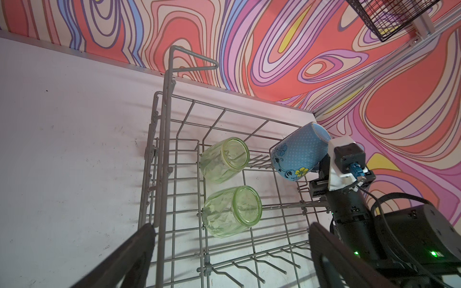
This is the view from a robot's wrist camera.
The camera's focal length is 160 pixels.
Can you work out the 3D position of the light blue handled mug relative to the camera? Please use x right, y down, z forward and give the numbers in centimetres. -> (13.0, 1.8, 30.8)
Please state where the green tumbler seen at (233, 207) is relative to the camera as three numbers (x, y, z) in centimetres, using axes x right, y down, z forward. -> (0.2, 10.0, 25.9)
